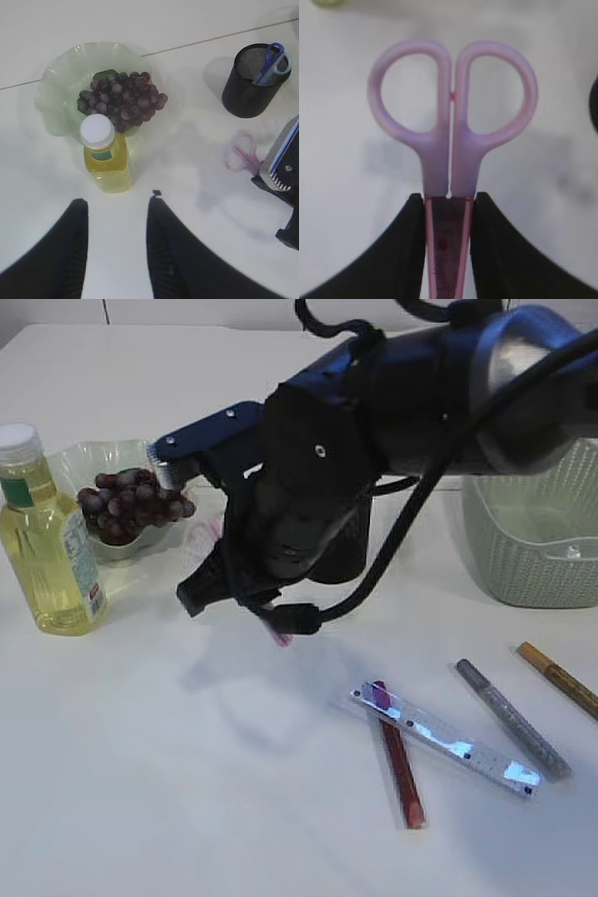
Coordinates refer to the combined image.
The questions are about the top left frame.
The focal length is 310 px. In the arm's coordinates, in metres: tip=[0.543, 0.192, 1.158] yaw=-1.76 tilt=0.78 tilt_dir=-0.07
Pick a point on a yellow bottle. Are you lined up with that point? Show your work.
Yellow bottle: pixel (104, 156)
Going straight down, the gripper lands at: (143, 262)
Offset right in the picture ≈ -0.042 m
Offset up in the picture ≈ 0.121 m
Picture right, in the arm's axes = (cos(yaw), sin(yaw)) = (cos(-1.76), sin(-1.76)) = (-0.188, -0.982)
Picture up, in the arm's axes = (-sin(yaw), cos(yaw)) = (0.982, -0.188)
Move = offset right × picture right + offset up × picture up = -0.042 × (-0.188, -0.982) + 0.121 × (0.982, -0.188) = (0.127, 0.018) m
Target = tip + move = (0.543, 0.192) + (0.127, 0.018) = (0.670, 0.210) m
Distance to move = √(0.127² + 0.018²) = 0.128 m
Lined up (within 0.02 m)? 0.128 ≥ 0.02, so no
